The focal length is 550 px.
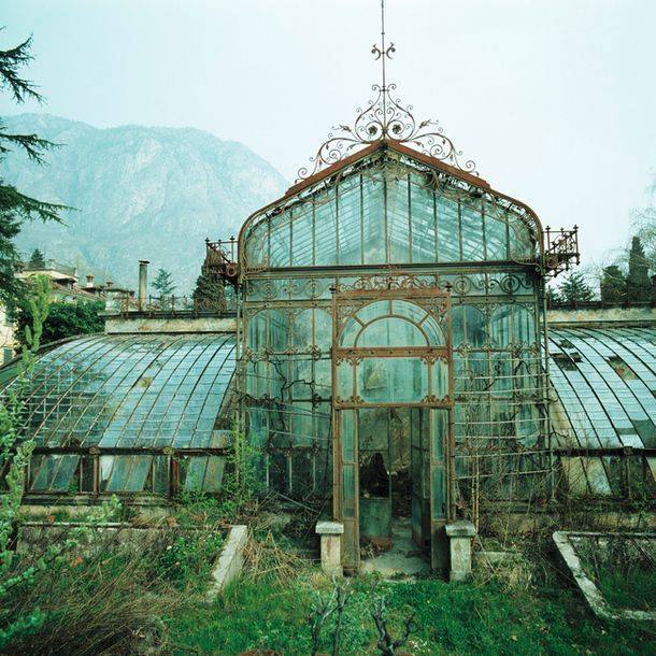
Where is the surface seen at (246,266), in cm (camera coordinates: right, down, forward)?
(-191, -145, 1294)

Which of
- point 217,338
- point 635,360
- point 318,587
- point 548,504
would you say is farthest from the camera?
point 217,338

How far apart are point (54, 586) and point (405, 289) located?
775 cm

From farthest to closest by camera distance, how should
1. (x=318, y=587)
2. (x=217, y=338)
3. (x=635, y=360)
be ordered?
(x=217, y=338), (x=635, y=360), (x=318, y=587)

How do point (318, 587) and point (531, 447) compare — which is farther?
point (531, 447)

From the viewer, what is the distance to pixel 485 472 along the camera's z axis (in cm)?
1211

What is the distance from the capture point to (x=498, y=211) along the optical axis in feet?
42.2

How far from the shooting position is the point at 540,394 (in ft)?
40.9

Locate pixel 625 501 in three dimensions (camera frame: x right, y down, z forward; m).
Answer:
(6.35, 3.71, 11.77)

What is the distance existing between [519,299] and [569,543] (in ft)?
17.2

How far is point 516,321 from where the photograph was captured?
41.9ft

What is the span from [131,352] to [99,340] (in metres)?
2.14

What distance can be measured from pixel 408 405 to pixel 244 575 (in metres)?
4.41

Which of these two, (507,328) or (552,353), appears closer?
(507,328)

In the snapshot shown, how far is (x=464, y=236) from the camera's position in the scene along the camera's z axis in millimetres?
12906

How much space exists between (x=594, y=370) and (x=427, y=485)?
6.26 meters

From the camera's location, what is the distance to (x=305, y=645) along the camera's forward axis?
25.4 feet

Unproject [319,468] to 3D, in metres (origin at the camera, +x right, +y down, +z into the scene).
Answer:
(-0.18, 3.19, 12.52)

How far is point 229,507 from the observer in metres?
11.8

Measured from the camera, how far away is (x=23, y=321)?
1173 inches

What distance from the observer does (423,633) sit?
27.0 ft

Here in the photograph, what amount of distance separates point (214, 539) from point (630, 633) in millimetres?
6991

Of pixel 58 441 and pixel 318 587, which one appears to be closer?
pixel 318 587
